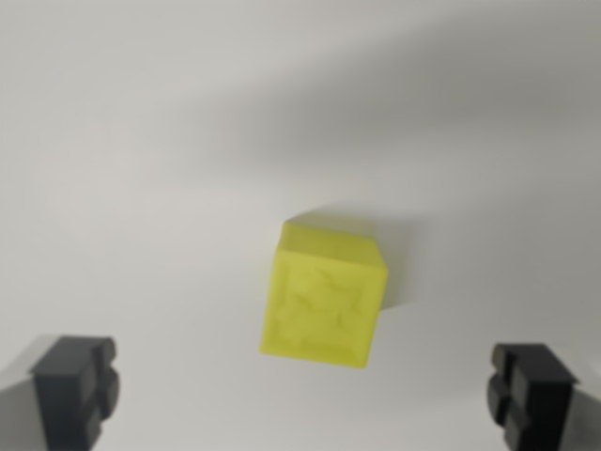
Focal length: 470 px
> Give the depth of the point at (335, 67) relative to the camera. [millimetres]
The camera is 248 millimetres from the point at (335, 67).
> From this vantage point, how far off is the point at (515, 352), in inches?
About 4.0 inches.
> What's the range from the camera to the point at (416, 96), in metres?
About 0.251 metres.
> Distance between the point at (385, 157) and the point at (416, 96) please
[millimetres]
Looks like 35 millimetres.
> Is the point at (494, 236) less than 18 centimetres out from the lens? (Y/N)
N.
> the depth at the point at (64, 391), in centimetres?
8.7 centimetres.
